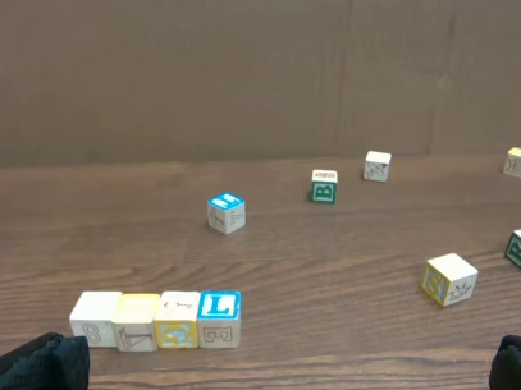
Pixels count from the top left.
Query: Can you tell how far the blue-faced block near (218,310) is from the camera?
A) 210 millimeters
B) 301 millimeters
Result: B
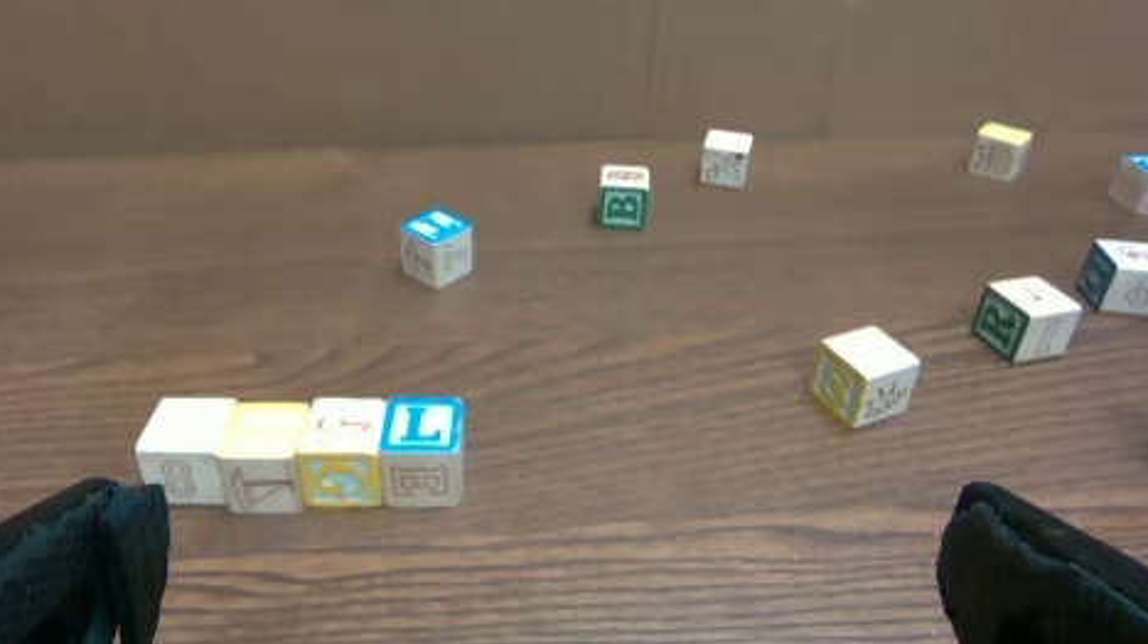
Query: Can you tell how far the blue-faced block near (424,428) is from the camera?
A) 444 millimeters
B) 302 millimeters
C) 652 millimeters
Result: B
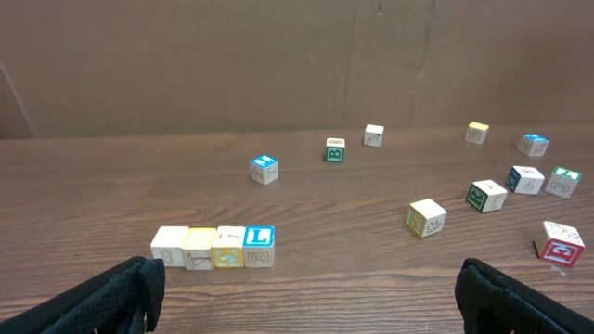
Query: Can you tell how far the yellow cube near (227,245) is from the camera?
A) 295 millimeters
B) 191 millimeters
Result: A
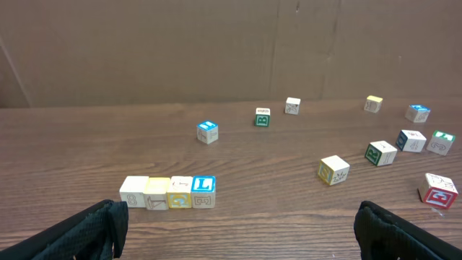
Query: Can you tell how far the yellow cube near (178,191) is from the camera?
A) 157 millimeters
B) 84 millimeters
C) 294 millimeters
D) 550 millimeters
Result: C
